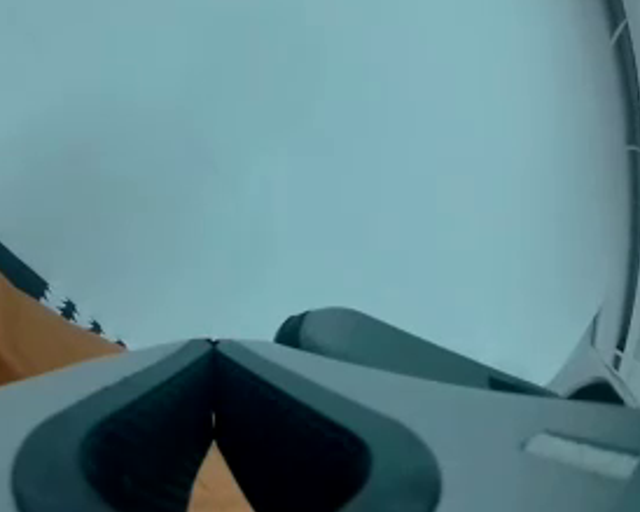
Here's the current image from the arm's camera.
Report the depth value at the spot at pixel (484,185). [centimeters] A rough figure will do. 110
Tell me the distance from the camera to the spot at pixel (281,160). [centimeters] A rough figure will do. 70
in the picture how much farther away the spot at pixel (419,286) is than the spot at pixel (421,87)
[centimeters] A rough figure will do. 25
